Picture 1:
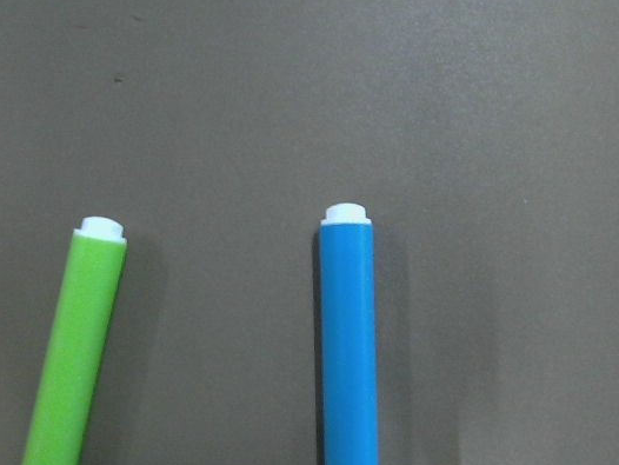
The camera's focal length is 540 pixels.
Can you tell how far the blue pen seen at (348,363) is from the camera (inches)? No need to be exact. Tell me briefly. 6 inches.
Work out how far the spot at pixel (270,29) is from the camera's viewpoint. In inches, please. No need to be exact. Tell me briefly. The depth is 7 inches.
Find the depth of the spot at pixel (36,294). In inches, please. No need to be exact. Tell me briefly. Close to 7 inches.
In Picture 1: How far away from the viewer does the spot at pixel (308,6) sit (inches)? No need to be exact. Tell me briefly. Approximately 7 inches.
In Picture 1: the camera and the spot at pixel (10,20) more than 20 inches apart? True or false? false
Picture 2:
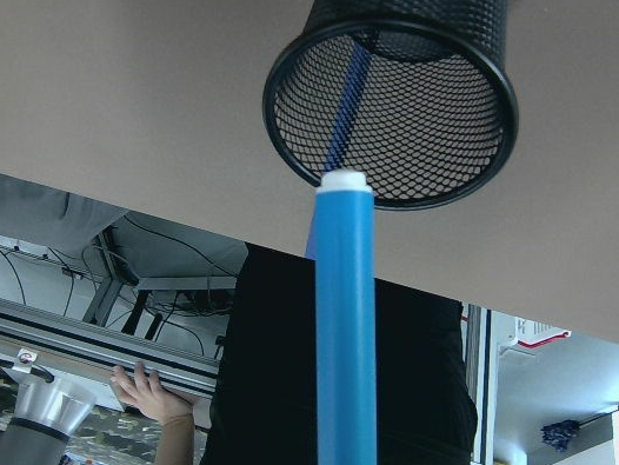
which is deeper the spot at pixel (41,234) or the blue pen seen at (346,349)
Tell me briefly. The spot at pixel (41,234), by depth.
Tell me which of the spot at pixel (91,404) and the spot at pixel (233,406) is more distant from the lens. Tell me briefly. The spot at pixel (91,404) is further.
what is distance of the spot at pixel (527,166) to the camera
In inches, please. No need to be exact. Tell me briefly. Around 13 inches.
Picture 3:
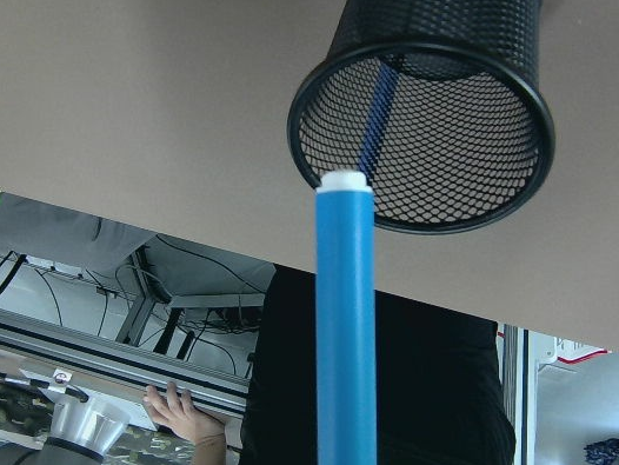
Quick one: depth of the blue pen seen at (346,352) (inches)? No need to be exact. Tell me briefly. The camera is 5 inches from the blue pen seen at (346,352).
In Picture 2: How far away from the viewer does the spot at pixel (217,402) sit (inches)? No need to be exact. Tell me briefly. It's roughly 34 inches from the lens.
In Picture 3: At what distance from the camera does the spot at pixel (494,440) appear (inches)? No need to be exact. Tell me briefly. The depth is 30 inches.
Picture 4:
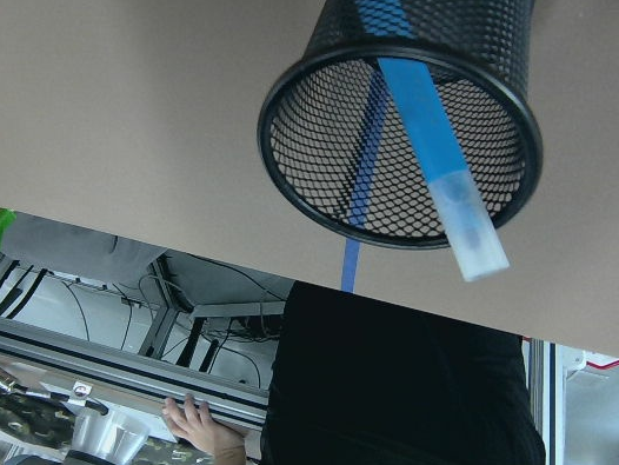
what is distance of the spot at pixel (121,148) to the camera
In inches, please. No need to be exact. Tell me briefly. It's roughly 15 inches from the lens.
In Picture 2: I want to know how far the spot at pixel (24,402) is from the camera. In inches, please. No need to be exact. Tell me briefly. That's 42 inches.
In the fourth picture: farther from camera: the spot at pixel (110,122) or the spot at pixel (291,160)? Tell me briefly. The spot at pixel (110,122) is deeper.
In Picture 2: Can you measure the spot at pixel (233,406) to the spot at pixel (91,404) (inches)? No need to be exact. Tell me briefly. That's roughly 19 inches.
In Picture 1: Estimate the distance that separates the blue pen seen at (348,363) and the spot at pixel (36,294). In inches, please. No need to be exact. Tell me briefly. About 4 inches apart.
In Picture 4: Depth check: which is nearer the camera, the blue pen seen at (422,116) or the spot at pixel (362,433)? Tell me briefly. Closer: the blue pen seen at (422,116)
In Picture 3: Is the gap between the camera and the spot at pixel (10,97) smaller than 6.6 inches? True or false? false
